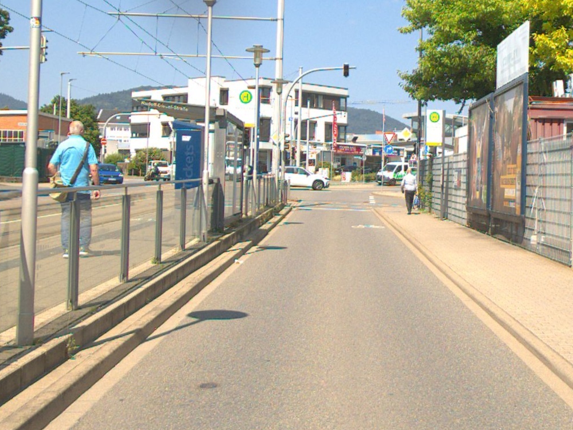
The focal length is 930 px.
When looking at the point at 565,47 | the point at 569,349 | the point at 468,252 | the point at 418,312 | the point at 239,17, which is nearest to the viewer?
the point at 569,349

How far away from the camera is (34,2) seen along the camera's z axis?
22.3 feet

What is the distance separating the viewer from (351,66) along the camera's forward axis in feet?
145

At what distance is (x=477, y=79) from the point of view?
3333 cm

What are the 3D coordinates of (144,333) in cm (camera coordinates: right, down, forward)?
(-128, 102, 858)

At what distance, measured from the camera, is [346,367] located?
7433mm

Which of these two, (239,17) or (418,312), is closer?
(418,312)

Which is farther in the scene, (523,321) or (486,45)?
(486,45)

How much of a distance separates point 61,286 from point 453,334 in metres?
4.12

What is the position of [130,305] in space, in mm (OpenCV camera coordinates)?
(-1517, 840, 9252)

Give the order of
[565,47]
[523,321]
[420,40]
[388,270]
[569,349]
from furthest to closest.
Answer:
[420,40]
[565,47]
[388,270]
[523,321]
[569,349]

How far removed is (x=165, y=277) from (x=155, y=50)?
2824cm

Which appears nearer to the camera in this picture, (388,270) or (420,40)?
(388,270)

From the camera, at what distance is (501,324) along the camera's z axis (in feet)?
31.5

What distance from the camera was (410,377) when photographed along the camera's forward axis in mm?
7129

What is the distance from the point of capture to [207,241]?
1617cm

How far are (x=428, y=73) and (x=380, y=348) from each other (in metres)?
26.5

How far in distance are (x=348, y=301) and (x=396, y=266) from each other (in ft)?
14.4

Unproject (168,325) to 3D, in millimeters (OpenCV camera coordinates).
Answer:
(-1186, 1066, 9624)

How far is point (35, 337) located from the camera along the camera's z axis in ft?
22.6

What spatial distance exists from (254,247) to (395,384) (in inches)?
507

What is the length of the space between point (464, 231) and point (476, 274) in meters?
9.62

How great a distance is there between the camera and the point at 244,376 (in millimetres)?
7220
